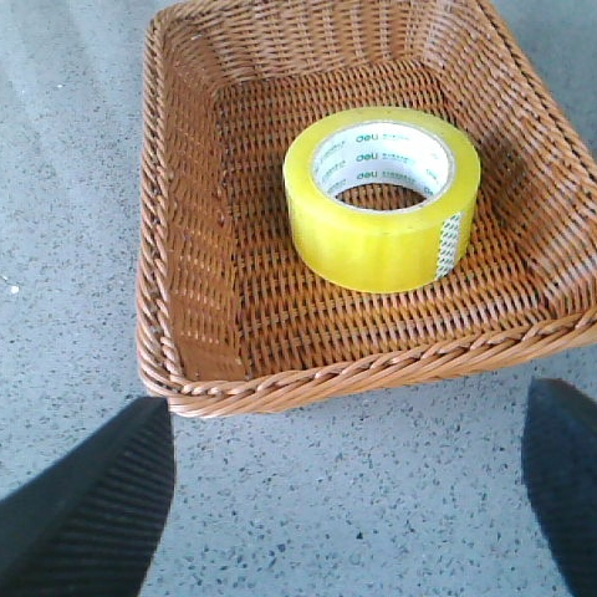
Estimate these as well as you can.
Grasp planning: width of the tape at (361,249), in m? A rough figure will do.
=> 0.10 m
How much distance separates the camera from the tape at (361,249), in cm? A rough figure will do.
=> 31 cm
